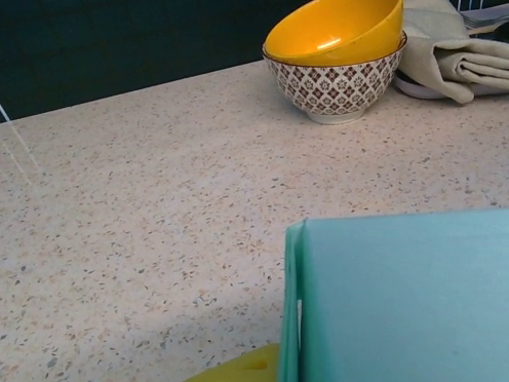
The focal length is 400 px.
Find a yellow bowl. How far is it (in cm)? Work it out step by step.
Pixel: (349, 26)
Edge pixels: (266, 39), (401, 16)
Size in pixels = √((401 − 266)² + (39 − 16)²) = 137 px
Actual size ≈ 10.9 cm
Distance from the camera = focal length × actual size ÷ size in pixels = 400 × 10.9 ÷ 137 = 31.8 cm
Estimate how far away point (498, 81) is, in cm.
31.1
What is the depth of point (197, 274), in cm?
22.5
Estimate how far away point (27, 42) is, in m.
0.399
